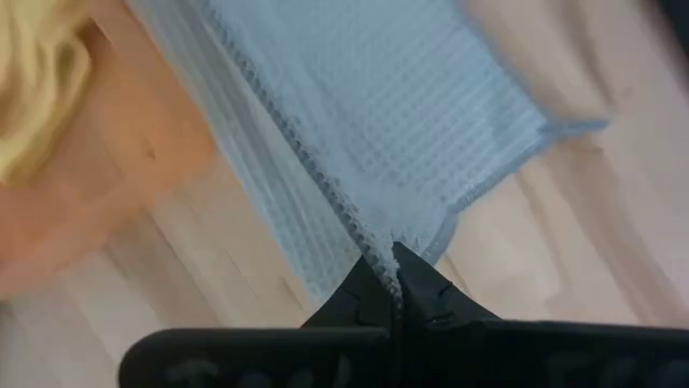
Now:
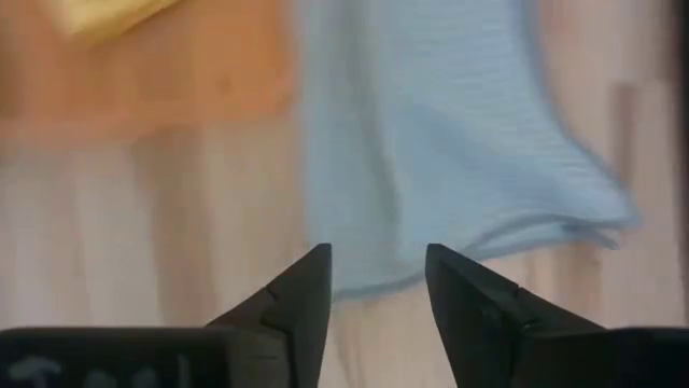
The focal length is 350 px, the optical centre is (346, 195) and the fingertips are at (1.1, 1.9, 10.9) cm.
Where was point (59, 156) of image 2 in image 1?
[52, 284]
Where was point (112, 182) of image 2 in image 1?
[105, 286]
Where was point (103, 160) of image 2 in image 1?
[88, 269]
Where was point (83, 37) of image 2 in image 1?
[14, 176]
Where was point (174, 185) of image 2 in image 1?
[157, 264]
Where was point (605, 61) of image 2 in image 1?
out of view
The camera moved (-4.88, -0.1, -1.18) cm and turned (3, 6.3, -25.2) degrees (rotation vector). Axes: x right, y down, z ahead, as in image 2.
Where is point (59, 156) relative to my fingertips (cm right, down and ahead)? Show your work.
In image 1: (52, 284)
Lens distortion: small
Corrected for the turn = (52, 284) rotated by (-3, -6.3, 25.2) degrees = (-38, 155)
Disparity in x = -38 - 59 = -97 px
Pixels from centre = -38 - 346 = -384 px
Depth = (focal length * move right - pixels from centre * move ahead) / disparity = (350 * (-4.88) - (-384) * (-1.18)) / (-97) = (-1708 - 453.12) / (-97) = -2161.12 / (-97) = 22.3 cm
Right of the camera ~ -18.5 cm
Down from the camera ~ -2.5 cm
Offset = (right, down, depth) - fingertips = (-18.5, -2.5, 22.3) - (1.1, 1.9, 10.9) = (-19.6, -4.4, 11.4) cm
Between the fingers? no
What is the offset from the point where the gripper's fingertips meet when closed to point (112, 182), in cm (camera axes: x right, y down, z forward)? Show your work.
In image 1: (105, 286)
Lens distortion: small
Corrected for the turn = (105, 286) rotated by (-3, -6.3, 25.2) degrees = (20, 182)
Disparity in x = 20 - 112 = -92 px
Pixels from centre = 20 - 346 = -326 px
Depth = (focal length * move right - pixels from centre * move ahead) / disparity = (350 * (-4.88) - (-326) * (-1.18)) / (-92) = (-1708 - 384.68) / (-92) = -2092.68 / (-92) = 22.7 cm
Right of the camera ~ -15.3 cm
Down from the camera ~ -0.9 cm
Offset = (right, down, depth) - fingertips = (-15.3, -0.9, 22.7) - (1.1, 1.9, 10.9) = (-16.4, -2.8, 11.8) cm
Between the fingers? no
